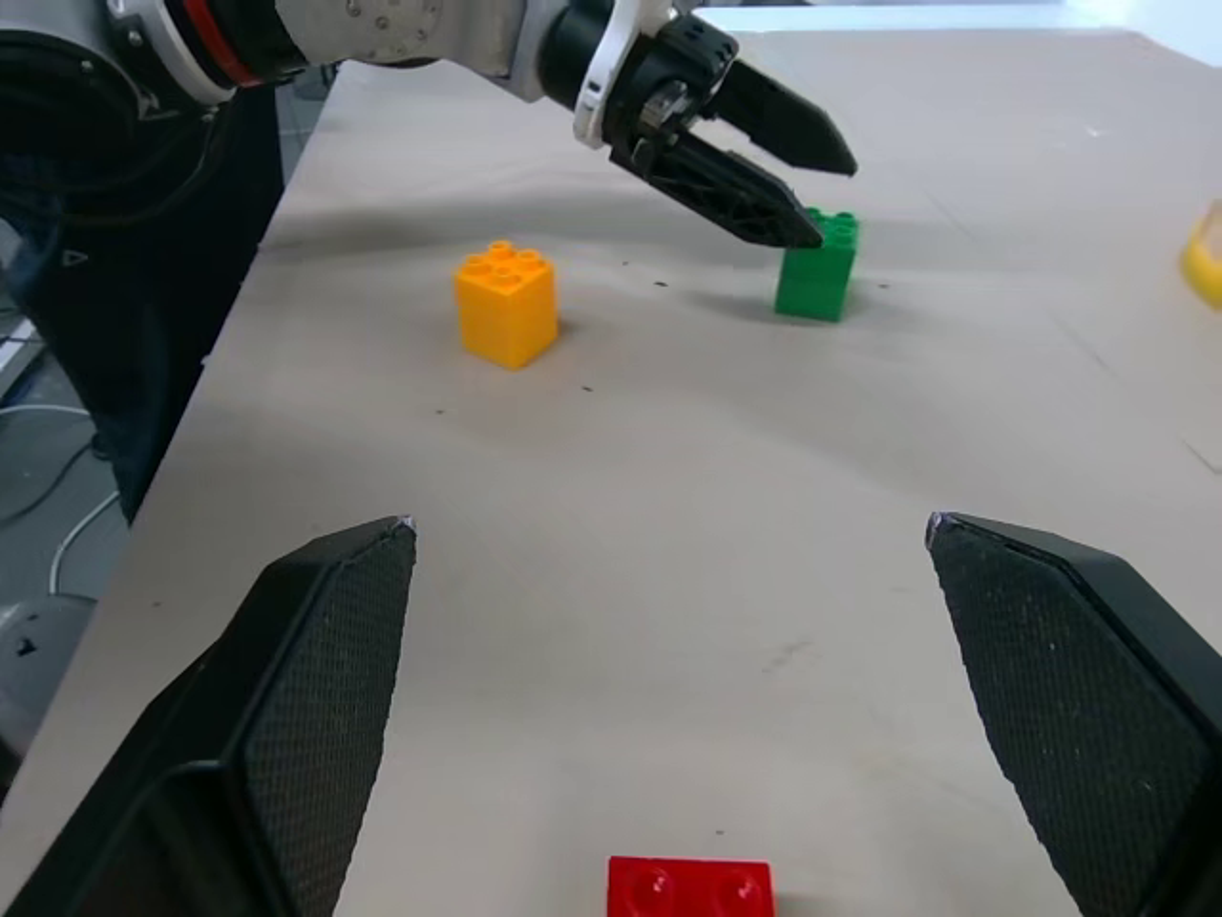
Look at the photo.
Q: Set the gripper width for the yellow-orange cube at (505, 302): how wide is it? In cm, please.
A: 4.1 cm.
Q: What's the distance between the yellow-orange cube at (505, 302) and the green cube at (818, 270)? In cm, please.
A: 14.0 cm.
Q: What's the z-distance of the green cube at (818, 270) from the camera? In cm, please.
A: 33.0 cm.
